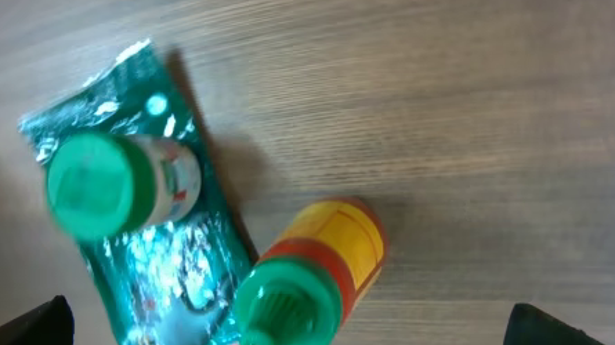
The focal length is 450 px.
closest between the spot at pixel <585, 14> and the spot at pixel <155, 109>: The spot at pixel <585, 14>
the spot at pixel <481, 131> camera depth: 29 cm
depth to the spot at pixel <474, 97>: 29 cm
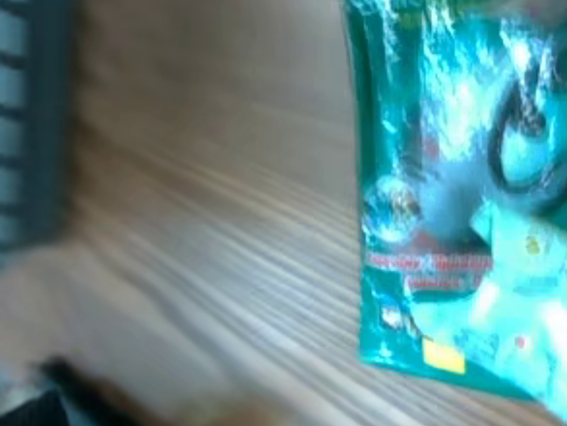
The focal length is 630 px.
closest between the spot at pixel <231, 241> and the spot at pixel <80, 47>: The spot at pixel <231, 241>
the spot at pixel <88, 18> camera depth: 48 cm
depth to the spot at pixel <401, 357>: 32 cm
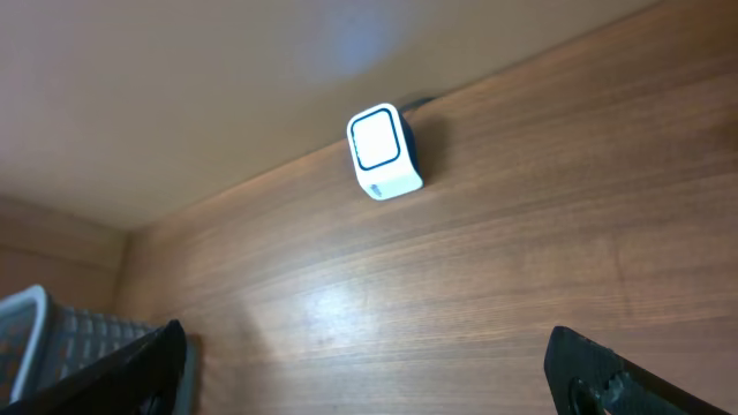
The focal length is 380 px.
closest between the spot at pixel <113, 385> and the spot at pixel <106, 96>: The spot at pixel <113, 385>
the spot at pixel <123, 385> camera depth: 7 cm
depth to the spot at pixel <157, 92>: 58 cm
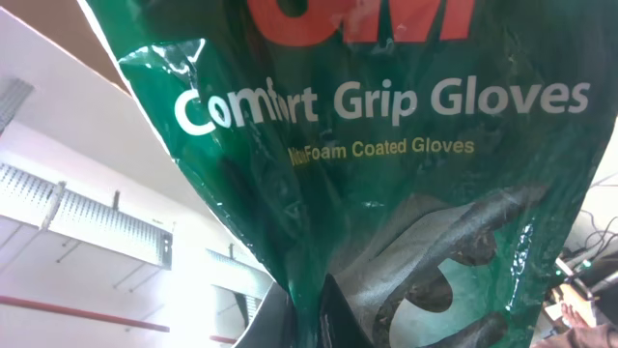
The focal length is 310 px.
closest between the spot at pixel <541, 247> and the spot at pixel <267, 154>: The spot at pixel <267, 154>
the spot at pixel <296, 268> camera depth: 8 cm
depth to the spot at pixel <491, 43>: 8 cm
